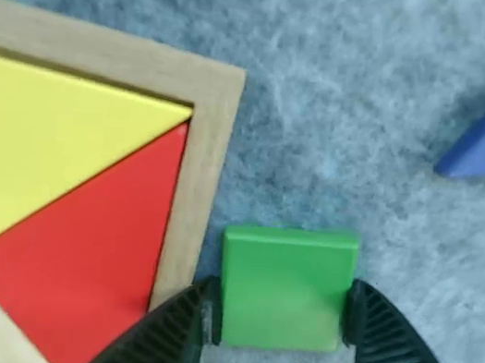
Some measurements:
How broad is the green square?
A. 2.0 cm B. 5.2 cm C. 3.2 cm D. 8.4 cm
C. 3.2 cm

